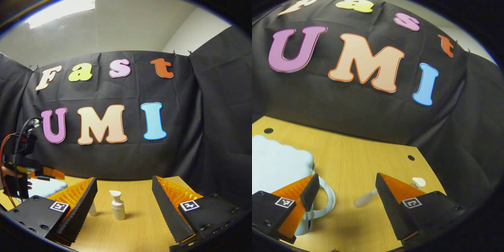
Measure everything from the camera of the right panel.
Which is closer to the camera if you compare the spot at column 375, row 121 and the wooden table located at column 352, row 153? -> It looks like the wooden table located at column 352, row 153 is nearer.
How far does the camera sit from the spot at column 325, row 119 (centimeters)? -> About 58.1 centimeters.
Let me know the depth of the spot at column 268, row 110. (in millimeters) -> Looks like 444 millimeters.
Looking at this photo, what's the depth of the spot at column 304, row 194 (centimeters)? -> It's 7.0 centimeters away.
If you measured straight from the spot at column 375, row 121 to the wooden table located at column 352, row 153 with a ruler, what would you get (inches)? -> That's roughly 9.7 inches.
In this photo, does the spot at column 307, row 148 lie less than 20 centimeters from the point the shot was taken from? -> No.
